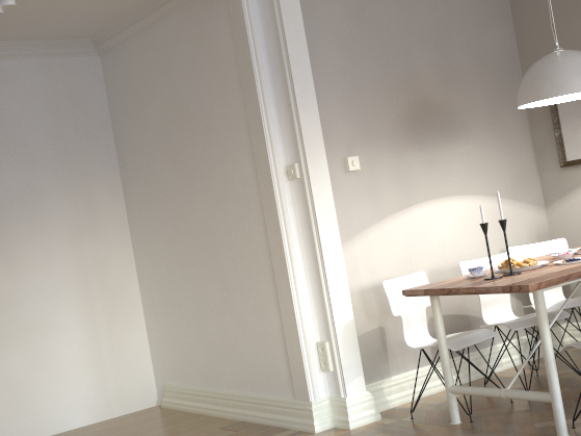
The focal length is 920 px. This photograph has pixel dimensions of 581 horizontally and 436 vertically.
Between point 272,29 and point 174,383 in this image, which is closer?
point 272,29

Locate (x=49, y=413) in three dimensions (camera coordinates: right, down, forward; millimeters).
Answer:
(-1697, 1376, 6408)

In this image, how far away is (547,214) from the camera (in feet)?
21.7

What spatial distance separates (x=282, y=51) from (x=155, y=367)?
2794 mm

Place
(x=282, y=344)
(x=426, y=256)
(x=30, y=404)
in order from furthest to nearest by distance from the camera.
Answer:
(x=30, y=404) → (x=426, y=256) → (x=282, y=344)

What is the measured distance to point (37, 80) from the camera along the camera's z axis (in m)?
6.59

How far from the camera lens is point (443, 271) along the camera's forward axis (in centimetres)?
599

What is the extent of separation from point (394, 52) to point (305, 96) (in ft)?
3.08

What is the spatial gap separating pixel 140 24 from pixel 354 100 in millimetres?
1634

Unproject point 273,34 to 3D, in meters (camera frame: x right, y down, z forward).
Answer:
(-0.10, -1.06, 5.32)

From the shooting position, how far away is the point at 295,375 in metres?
5.38

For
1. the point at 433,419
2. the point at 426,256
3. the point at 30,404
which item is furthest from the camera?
the point at 30,404

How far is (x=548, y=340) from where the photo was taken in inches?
173

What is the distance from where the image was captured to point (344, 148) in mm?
5616

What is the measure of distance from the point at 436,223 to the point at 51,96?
9.53 feet

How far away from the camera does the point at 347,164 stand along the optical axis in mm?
5589

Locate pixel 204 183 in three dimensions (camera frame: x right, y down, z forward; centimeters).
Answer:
(-56, -22, 592)

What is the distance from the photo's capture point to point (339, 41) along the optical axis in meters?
5.67

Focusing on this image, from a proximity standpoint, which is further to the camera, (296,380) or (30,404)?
(30,404)

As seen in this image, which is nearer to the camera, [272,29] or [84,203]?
[272,29]

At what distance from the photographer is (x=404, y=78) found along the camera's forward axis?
596cm

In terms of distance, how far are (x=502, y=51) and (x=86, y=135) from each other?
120 inches

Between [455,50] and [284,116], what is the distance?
61.0 inches
